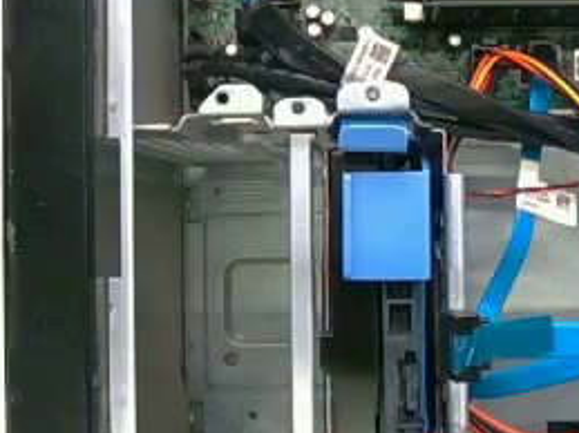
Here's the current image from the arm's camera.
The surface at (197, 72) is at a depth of 33.1 cm.
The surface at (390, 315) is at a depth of 21.9 cm.
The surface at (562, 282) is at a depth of 36.4 cm.
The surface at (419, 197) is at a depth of 21.4 cm.
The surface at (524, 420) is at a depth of 36.7 cm.
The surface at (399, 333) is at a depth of 21.9 cm.
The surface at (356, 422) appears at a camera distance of 22.0 cm.
